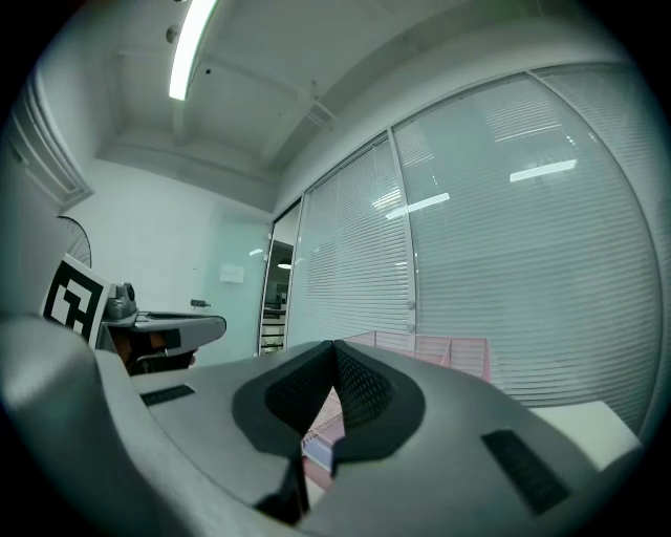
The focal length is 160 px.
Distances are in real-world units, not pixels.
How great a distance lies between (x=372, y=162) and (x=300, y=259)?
101.1 centimetres

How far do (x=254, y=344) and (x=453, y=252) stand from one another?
2346 millimetres

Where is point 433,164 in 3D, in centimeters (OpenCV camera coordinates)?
(50.5, -52.5, 65.9)

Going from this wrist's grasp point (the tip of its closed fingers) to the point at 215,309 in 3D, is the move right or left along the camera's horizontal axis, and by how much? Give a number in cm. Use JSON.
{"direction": "left", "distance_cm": 147.3}

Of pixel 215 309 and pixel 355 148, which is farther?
pixel 215 309

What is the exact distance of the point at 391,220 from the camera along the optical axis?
80.9 cm

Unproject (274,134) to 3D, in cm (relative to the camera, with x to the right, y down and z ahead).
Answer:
(-93.0, -197.2, 189.1)

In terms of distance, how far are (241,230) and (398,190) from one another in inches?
83.25

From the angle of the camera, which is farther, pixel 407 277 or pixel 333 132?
pixel 333 132

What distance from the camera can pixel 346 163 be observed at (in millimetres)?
1244

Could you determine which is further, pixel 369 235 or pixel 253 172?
pixel 253 172

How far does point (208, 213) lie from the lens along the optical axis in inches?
69.72

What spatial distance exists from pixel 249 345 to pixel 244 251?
4.239 ft

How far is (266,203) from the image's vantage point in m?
2.394

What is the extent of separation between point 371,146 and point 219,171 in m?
2.378

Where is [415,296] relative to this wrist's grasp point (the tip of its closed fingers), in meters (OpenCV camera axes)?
(0.349, 0.079, 0.524)

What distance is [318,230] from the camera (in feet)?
4.357

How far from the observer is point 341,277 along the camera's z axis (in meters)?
1.005

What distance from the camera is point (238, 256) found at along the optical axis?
1.957m

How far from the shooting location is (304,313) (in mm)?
1214

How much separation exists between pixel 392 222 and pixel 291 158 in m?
2.557

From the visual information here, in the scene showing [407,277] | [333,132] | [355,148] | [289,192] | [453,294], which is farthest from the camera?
[289,192]

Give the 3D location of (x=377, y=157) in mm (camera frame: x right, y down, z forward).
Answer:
(301, -771, 984)

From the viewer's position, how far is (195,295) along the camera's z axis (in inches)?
59.45

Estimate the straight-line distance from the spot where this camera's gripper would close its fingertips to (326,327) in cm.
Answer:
96.0

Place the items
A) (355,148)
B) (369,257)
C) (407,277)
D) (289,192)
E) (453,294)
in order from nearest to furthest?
(453,294) → (407,277) → (369,257) → (355,148) → (289,192)

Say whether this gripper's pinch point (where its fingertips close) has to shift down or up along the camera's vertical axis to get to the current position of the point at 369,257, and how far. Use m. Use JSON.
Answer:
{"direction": "up", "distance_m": 0.098}
